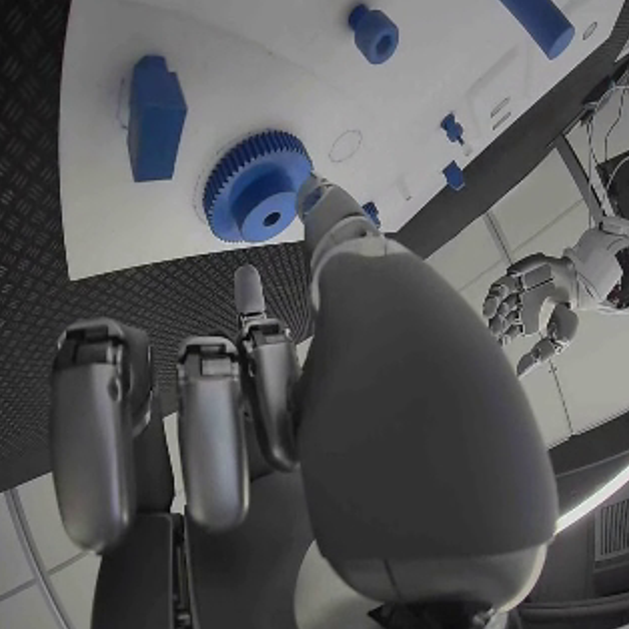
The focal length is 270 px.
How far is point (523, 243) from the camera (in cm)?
120.3
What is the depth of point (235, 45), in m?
0.07
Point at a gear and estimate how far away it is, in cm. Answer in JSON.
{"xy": [259, 187], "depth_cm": 11.7}
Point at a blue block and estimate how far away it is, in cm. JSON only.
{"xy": [155, 119], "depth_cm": 5.3}
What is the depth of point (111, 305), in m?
0.14
